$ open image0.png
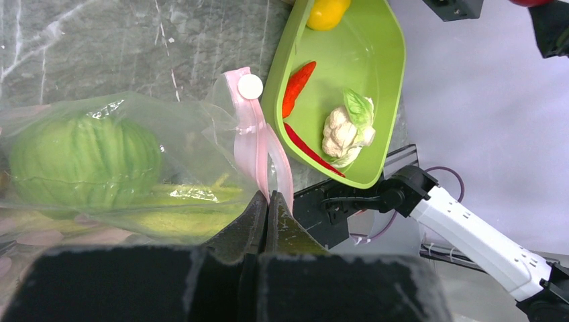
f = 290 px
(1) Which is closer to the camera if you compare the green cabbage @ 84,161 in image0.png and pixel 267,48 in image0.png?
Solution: The green cabbage @ 84,161 in image0.png
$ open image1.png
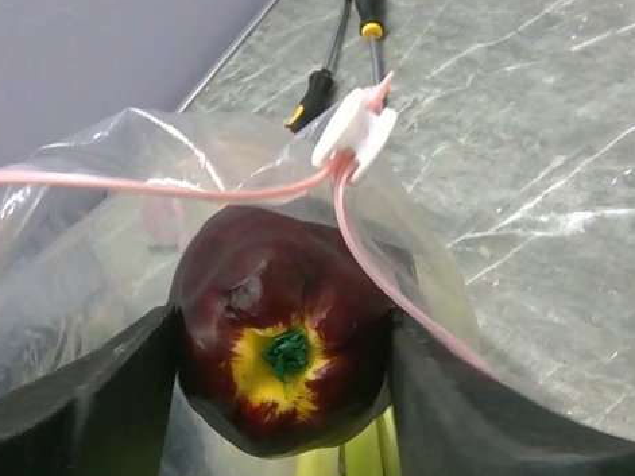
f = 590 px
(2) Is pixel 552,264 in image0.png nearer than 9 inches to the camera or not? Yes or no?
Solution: No
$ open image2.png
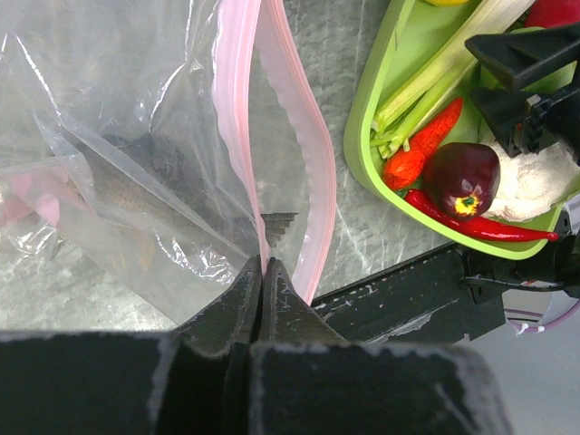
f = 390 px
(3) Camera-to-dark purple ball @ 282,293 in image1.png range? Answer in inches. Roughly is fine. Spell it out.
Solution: Five inches
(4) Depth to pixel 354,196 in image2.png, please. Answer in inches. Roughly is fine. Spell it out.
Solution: Seventeen inches
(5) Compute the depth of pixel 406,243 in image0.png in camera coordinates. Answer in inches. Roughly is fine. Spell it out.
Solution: Thirty inches
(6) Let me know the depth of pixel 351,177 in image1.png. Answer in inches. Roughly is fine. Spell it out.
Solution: Five inches
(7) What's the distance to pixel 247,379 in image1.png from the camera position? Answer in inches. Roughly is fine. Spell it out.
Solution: Five inches
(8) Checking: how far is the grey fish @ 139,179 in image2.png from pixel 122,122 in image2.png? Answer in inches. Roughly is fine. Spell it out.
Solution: Two inches
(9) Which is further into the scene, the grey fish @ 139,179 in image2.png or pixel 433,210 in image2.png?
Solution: Pixel 433,210 in image2.png
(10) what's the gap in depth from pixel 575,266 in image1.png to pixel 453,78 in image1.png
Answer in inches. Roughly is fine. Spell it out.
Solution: Four inches
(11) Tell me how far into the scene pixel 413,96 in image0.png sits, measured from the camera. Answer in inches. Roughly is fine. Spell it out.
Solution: Thirty inches
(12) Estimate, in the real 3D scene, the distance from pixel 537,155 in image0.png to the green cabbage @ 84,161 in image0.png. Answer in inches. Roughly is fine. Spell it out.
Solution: Thirty-one inches
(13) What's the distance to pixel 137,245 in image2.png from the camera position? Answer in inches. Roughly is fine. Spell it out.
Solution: Thirteen inches
